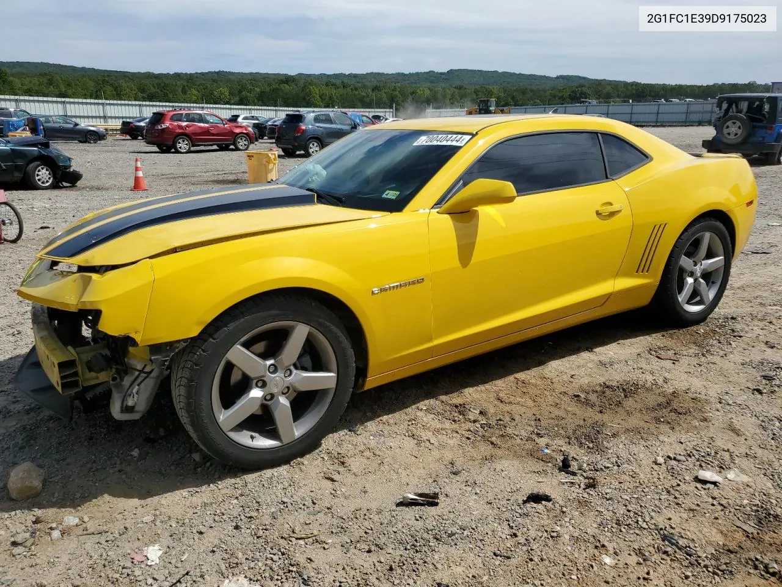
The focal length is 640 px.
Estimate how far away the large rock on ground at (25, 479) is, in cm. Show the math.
Opposite edges: (26, 461), (26, 500)
Real span ≈ 16.9 cm
Span in pixels = 500 - 461 = 39 px
Depth = focal length * real span / span in pixels = 640 * 16.9 / 39 = 277.3 cm
